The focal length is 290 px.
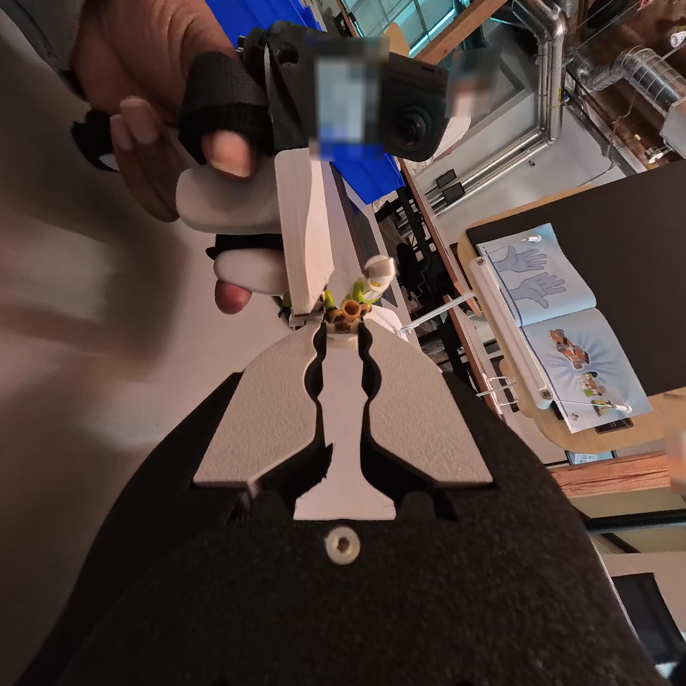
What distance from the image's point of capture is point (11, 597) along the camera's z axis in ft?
0.309

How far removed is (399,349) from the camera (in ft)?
0.348

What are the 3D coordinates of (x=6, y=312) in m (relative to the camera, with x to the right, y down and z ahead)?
(-0.141, -0.013, 0.120)

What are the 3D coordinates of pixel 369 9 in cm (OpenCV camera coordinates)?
(42.2, -522.3, 450.3)

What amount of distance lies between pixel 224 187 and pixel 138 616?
0.118m

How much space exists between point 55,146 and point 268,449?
22.0 centimetres

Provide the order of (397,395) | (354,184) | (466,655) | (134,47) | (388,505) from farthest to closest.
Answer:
(354,184), (388,505), (134,47), (397,395), (466,655)

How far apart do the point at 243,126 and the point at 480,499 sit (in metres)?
0.135

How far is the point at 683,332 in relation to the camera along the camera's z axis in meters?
0.345

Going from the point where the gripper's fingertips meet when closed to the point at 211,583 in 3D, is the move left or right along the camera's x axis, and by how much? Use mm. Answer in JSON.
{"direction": "left", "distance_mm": 21}

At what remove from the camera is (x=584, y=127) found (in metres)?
3.899

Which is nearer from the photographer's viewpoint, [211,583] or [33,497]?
[211,583]

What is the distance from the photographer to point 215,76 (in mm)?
103

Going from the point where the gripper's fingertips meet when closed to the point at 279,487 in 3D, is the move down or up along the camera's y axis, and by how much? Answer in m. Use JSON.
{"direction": "down", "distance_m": 0.042}

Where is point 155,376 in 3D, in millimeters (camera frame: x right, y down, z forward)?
(-103, 18, 158)

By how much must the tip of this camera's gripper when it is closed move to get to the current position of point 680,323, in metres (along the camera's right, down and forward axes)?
(0.408, -0.015, 0.204)

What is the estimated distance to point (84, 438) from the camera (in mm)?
124

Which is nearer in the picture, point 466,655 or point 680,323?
point 466,655

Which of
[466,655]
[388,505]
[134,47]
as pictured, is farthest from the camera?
[388,505]

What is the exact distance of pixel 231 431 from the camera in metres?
0.075

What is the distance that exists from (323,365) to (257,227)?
0.201m

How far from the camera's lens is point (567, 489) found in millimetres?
2032

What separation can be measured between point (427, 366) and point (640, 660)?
69 millimetres

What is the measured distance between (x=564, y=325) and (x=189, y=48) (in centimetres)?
43.8

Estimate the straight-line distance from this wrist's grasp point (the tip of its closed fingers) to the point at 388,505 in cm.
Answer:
23.2

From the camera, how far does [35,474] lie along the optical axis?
0.109 metres
